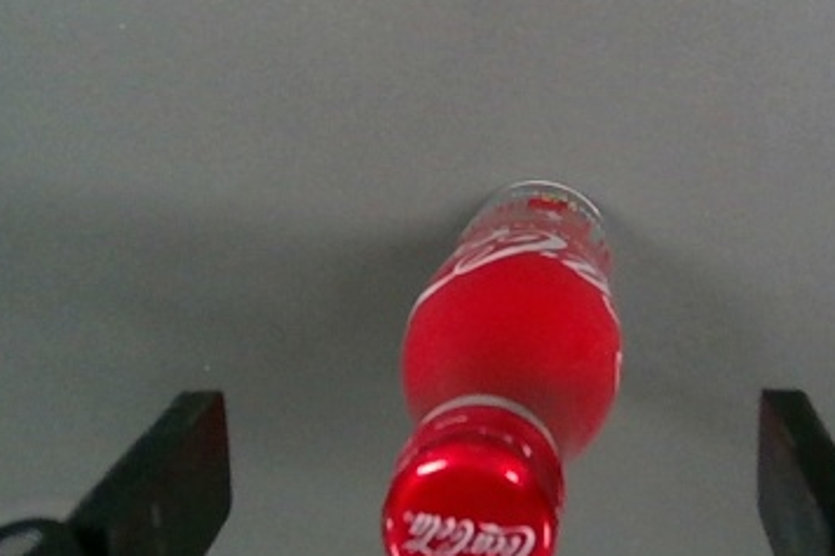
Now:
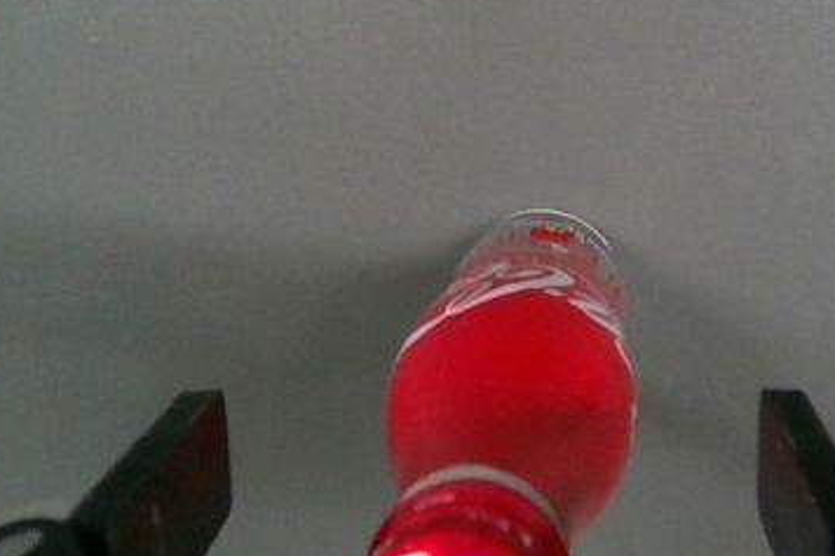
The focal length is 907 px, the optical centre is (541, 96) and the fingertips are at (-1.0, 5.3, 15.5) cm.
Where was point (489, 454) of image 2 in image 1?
[494, 387]
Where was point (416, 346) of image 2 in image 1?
[429, 300]
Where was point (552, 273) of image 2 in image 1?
[547, 238]
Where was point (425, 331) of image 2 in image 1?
[437, 288]
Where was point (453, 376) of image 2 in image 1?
[462, 324]
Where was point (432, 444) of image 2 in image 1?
[447, 379]
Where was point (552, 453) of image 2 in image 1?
[548, 389]
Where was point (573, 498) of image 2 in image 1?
[566, 427]
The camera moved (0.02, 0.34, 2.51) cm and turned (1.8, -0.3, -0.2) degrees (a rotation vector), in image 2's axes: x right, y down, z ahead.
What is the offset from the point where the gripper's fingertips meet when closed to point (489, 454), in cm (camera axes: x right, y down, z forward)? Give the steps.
In image 1: (494, 387)
Lens distortion: small
Corrected for the turn = (494, 387) rotated by (-1.8, 0.3, 0.2) degrees = (497, 419)
Parallax in y = 419 − 454 = -35 px
Pixels from centre = 419 − 96 = 323 px
Depth = (focal length × move down − pixels from centre × move ahead) / parallax = (907 × 0.34 − 323 × 2.51) / (-35) = (308.38 − 810.73) / (-35) = -502.35 / (-35) = 14.4 cm
Right of the camera = (x − centre x) × depth / focal length = (489 − 541) × 14.4 / 907 = -0.8 cm
Down from the camera = (y − centre y) × depth / focal length = (454 − 96) × 14.4 / 907 = 5.7 cm
From the fingertips = (right, down, depth) − fingertips = (-0.8, 5.7, 14.4) − (-1.0, 5.3, 15.5) = (0.2, 0.4, -1.1) cm
If I closed now, would that point be between the fingertips? yes
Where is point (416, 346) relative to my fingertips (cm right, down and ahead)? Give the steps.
In image 1: (429, 300)
Lens distortion: small
Corrected for the turn = (429, 300) rotated by (-1.8, 0.3, 0.2) degrees = (432, 330)
Parallax in x = 432 − 416 = 16 px
Pixels from centre = 432 − 541 = -109 px
Depth = (focal length × move right − pixels from centre × move ahead) / parallax = (907 × 0.02 − (-109) × 2.51) / 16 = (18.14 − (-273.59)) / 16 = 291.73 / 16 = 18.2 cm
Right of the camera = (x − centre x) × depth / focal length = (416 − 541) × 18.2 / 907 = -2.5 cm
Down from the camera = (y − centre y) × depth / focal length = (346 − 96) × 18.2 / 907 = 5.0 cm
From the fingertips = (right, down, depth) − fingertips = (-2.5, 5.0, 18.2) − (-1.0, 5.3, 15.5) = (-1.5, -0.3, 2.7) cm
If I closed now, would that point be between the fingertips? no
